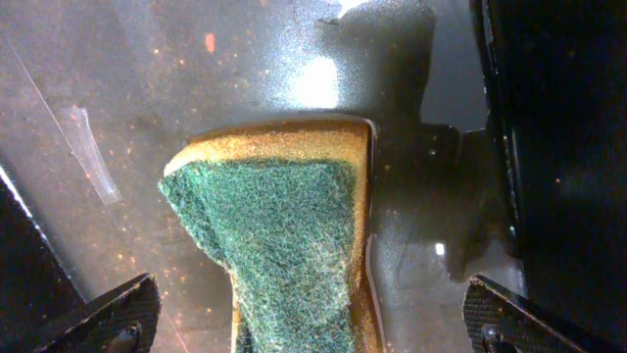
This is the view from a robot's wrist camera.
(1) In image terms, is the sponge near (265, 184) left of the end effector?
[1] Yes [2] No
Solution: 1
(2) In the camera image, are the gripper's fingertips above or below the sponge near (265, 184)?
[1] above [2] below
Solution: 2
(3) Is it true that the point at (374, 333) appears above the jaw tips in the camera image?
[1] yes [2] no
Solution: 2
